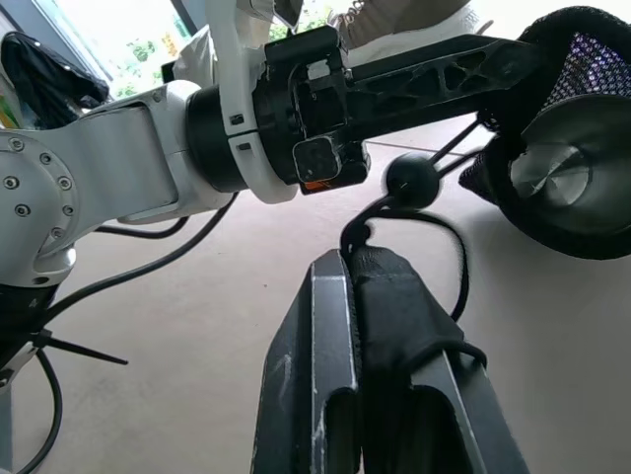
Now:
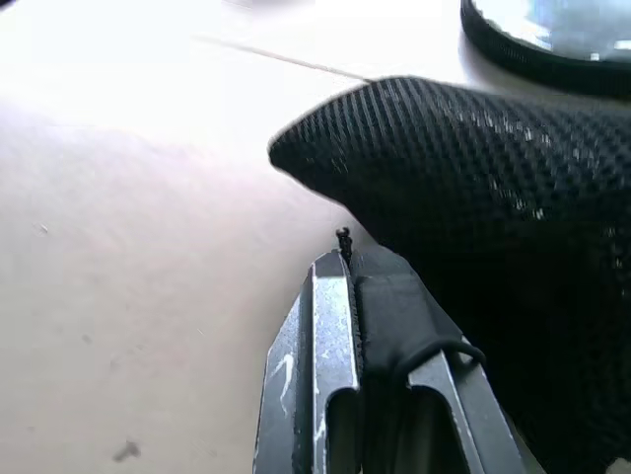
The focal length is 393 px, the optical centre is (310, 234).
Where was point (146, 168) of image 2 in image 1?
[320, 234]
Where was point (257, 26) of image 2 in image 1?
hidden
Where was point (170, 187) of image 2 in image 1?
hidden
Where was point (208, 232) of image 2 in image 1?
hidden
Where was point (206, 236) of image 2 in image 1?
hidden
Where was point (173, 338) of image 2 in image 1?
hidden
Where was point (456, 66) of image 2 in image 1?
hidden
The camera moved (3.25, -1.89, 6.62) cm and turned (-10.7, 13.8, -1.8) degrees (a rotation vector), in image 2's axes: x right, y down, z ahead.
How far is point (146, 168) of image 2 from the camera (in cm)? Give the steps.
In image 1: (320, 234)
Lens distortion: small
With the camera's turn undone = (320, 234) rotated by (10.7, -13.8, 1.8) degrees = (224, 157)
Shift in x = 224 - 146 = 78 px
Pixels from centre = 224 - 310 = -86 px
Depth = (focal length × move right - pixels from centre × move ahead) / shift = (393 × 3.25 - (-86) × 6.62) / 78 = (1277.25 - (-569.32)) / 78 = 1846.57 / 78 = 23.7 cm
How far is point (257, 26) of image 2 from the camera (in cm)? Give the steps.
In image 1: hidden, so can't triangulate
Depth ≈ 31.0 cm
